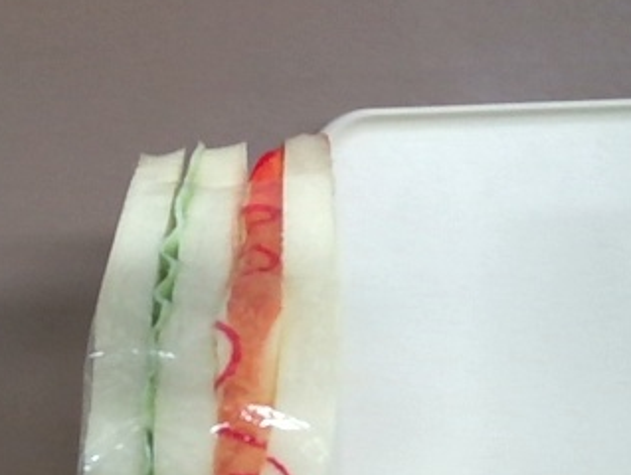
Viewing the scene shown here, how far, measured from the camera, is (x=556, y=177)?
0.40 m

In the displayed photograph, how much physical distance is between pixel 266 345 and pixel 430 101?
0.28 meters

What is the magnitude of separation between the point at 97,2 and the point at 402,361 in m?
0.24

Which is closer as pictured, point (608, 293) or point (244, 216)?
point (244, 216)

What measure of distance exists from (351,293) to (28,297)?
0.17 m

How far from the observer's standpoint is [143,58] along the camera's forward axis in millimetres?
392

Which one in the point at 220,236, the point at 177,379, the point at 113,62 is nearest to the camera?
the point at 177,379

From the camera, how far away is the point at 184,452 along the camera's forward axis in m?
0.13

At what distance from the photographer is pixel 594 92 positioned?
15.81 inches

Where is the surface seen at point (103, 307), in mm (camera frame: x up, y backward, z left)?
(-14, -155, 44)

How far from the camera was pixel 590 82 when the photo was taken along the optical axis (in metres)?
0.40

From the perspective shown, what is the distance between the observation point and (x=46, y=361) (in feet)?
1.29

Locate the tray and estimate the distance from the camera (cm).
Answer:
[612,353], 40.5 cm

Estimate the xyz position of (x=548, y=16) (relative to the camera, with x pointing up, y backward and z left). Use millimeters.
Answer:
(109, -400, -115)

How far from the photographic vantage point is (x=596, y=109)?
1.314 feet

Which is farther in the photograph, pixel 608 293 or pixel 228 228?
pixel 608 293

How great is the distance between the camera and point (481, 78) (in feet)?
1.31

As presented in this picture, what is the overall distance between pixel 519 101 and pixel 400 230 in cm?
8.7
